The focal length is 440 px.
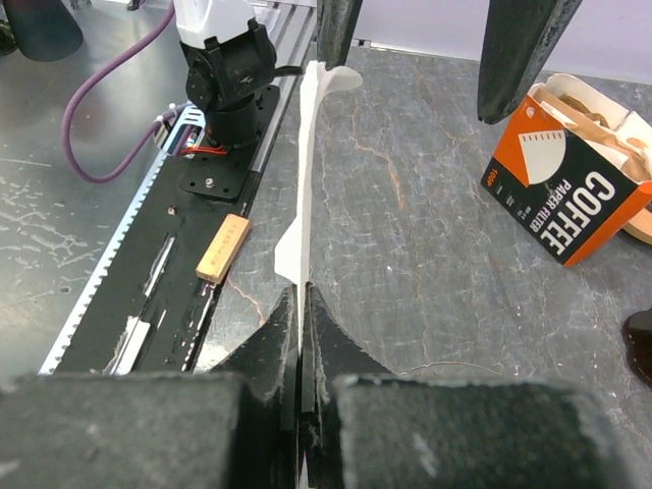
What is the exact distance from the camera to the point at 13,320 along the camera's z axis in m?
0.406

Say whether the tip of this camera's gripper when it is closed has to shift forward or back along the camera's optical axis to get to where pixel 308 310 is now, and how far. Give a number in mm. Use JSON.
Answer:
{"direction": "back", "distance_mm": 33}

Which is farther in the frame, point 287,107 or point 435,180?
point 287,107

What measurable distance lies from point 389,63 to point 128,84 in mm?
370

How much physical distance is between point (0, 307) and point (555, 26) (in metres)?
0.495

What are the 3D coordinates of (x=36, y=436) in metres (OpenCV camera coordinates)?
(-0.020, 0.014, 0.030)

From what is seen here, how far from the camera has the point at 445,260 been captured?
0.465 metres

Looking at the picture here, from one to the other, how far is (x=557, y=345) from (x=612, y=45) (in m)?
0.514

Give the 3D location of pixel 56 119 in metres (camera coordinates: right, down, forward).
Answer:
(-0.350, -0.162, 0.553)

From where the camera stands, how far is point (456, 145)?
55.6 cm

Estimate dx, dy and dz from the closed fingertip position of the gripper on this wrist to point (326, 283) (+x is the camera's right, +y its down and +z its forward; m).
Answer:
(0.008, 0.022, 0.295)

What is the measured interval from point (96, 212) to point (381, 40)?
52.3 cm

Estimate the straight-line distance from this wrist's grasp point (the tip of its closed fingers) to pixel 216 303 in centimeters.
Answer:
30.0

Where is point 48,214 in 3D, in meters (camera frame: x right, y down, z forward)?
(-0.308, -0.033, 0.473)

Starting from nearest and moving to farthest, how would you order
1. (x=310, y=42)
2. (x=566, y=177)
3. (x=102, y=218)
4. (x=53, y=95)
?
(x=566, y=177) → (x=102, y=218) → (x=53, y=95) → (x=310, y=42)

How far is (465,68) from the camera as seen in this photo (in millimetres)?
641

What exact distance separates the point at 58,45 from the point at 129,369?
19.71 inches

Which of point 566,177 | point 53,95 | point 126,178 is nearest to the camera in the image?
point 566,177

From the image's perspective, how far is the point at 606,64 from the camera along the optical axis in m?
0.698

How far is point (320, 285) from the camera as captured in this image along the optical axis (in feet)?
1.453

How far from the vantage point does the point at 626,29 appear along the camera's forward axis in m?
0.652

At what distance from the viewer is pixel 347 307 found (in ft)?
1.417

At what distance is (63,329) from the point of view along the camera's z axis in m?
0.404

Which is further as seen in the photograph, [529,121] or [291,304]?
[529,121]

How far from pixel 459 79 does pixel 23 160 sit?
0.577m

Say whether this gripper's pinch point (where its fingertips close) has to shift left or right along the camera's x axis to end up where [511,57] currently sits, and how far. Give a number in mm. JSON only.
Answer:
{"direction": "right", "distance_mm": 55}

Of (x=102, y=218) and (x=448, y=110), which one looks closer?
(x=102, y=218)
